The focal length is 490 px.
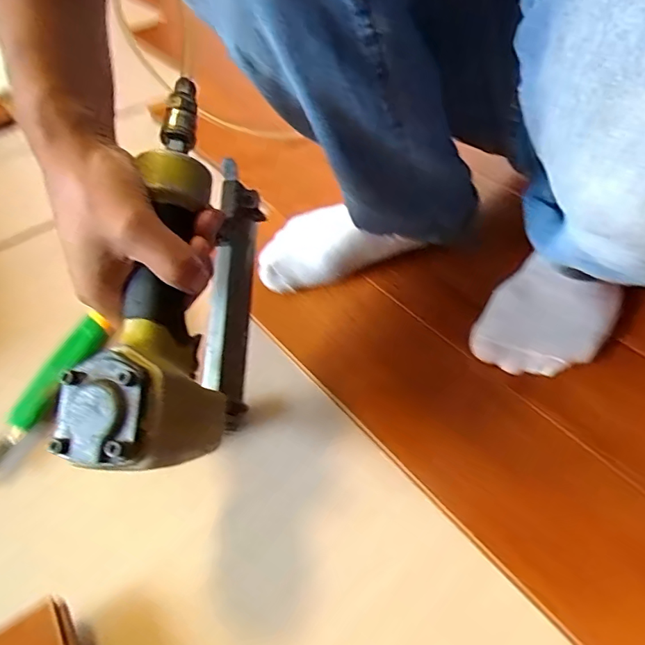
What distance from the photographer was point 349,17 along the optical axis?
0.266m

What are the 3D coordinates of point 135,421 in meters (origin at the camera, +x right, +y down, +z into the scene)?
(-0.095, 0.050, 0.247)

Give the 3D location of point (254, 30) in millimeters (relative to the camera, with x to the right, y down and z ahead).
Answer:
(-39, -165, 276)

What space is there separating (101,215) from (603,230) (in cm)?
24.1

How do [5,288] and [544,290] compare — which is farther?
[5,288]

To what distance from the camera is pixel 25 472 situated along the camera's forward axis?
41.5cm

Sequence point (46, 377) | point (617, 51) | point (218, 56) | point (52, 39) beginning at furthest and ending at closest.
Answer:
point (218, 56) → point (46, 377) → point (52, 39) → point (617, 51)

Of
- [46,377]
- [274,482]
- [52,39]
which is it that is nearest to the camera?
[52,39]

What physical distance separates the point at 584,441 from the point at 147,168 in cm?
40.0

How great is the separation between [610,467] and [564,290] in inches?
6.35

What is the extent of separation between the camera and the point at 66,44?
0.281m

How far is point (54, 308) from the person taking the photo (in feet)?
2.393

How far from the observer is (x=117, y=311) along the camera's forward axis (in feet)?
0.992

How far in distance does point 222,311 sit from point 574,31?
11.60 inches

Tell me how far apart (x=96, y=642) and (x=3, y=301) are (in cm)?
49.5

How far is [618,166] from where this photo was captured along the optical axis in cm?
15.0

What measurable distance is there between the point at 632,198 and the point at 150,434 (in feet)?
0.767

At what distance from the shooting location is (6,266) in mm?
607

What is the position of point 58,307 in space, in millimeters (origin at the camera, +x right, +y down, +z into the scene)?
(-398, -22, 737)

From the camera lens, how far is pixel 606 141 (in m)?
0.148

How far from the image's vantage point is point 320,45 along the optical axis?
27.7cm

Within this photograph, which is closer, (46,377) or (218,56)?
(46,377)

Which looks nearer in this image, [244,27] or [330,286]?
[244,27]
